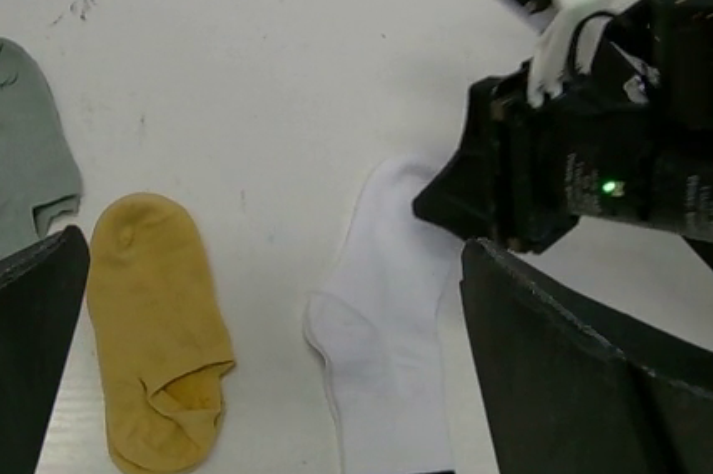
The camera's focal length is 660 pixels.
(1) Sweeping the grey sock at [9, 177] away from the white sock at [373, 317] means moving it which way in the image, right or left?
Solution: Left.
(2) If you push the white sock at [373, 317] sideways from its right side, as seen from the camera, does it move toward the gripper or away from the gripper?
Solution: Toward the gripper.
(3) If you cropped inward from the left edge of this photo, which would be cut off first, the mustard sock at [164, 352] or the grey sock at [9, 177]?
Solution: The grey sock.
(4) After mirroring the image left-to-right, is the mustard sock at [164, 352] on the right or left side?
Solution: Right.
